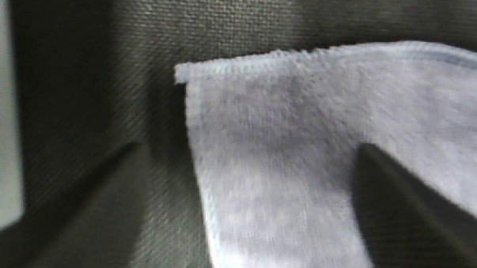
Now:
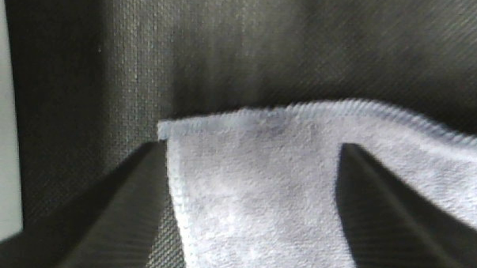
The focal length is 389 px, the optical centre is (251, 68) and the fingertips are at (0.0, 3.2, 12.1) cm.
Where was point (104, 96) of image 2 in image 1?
[112, 31]
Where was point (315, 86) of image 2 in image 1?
[366, 23]
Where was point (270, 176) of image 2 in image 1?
[307, 130]
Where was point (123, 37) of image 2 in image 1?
out of view
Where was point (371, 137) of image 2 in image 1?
[433, 85]
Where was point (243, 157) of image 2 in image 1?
[277, 106]
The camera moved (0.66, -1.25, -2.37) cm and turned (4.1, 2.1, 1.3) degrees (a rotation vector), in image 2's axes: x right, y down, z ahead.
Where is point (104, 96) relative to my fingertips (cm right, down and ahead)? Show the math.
In image 1: (112, 31)
Lens distortion: small
Corrected for the turn = (112, 31) rotated by (-4.1, -2.1, -1.3) degrees = (96, 62)
Disparity in y = 62 - 96 = -34 px
Pixels from centre = 62 - 68 = -6 px
Depth = (focal length * move down - pixels from centre * move ahead) / disparity = (389 * (-1.25) - (-6) * (-2.37)) / (-34) = (-486.25 - 14.22) / (-34) = -500.47 / (-34) = 14.7 cm
Right of the camera = (x - centre x) * depth / focal length = (104 - 251) * 14.7 / 389 = -5.6 cm
Down from the camera = (y - centre y) * depth / focal length = (96 - 68) * 14.7 / 389 = 1.1 cm
Offset = (right, down, depth) - fingertips = (-5.6, 1.1, 14.7) - (0.0, 3.2, 12.1) = (-5.6, -2.1, 2.6) cm
Between the fingers? no
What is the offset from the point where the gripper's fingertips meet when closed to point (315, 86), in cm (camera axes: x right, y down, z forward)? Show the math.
In image 1: (366, 23)
Lens distortion: small
Corrected for the turn = (366, 23) rotated by (-4.1, -2.1, -1.3) degrees = (349, 49)
Disparity in y = 49 - 86 = -37 px
Pixels from centre = 49 - 68 = -19 px
Depth = (focal length * move down - pixels from centre * move ahead) / disparity = (389 * (-1.25) - (-19) * (-2.37)) / (-37) = (-486.25 - 45.03) / (-37) = -531.28 / (-37) = 14.4 cm
Right of the camera = (x - centre x) * depth / focal length = (315 - 251) * 14.4 / 389 = 2.4 cm
Down from the camera = (y - centre y) * depth / focal length = (86 - 68) * 14.4 / 389 = 0.7 cm
Offset = (right, down, depth) - fingertips = (2.4, 0.7, 14.4) - (0.0, 3.2, 12.1) = (2.4, -2.5, 2.3) cm
Between the fingers? no
